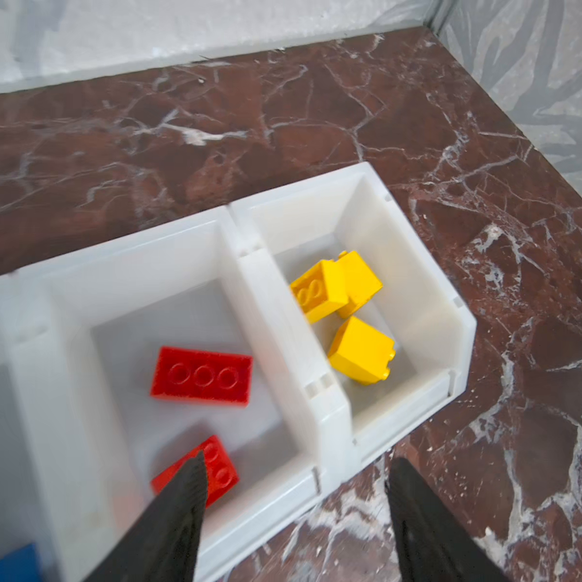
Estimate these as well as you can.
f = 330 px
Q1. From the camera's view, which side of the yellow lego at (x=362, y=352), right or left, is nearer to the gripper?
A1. left

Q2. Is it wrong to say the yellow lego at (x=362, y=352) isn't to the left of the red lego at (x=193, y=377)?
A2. no

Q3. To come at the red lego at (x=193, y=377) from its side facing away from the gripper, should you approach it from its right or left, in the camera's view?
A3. left

